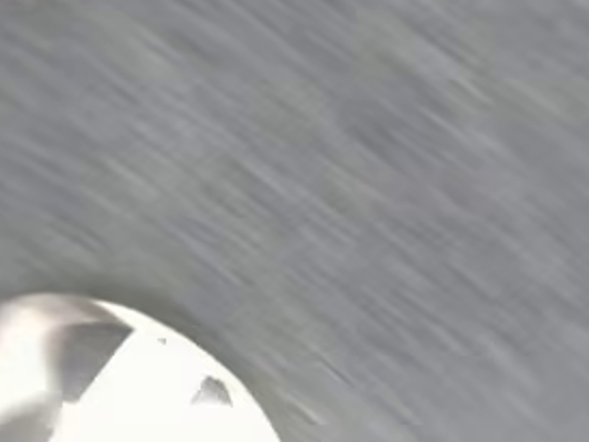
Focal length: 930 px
Pixel <182, 192> sits 0.885 m from the camera.
Of pixel <536, 259> and pixel <72, 208>, the lower depth value goes to pixel <536, 259>.
Along the camera's viewing axis, pixel <335, 100> is 0.817 m out.
The distance from the camera to pixel <324, 119> is 0.823 m.
